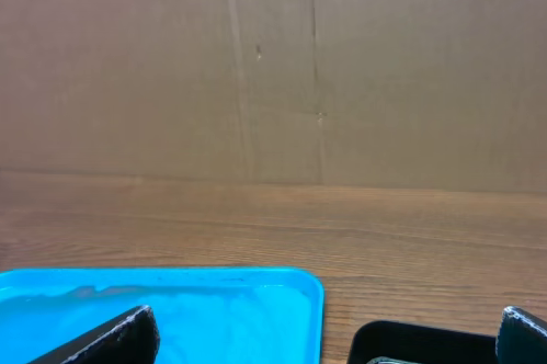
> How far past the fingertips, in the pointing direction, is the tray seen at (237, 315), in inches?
About 7.6 in.
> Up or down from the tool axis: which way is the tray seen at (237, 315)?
Down.
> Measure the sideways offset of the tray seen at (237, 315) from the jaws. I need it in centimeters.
Left: 8.7 cm.
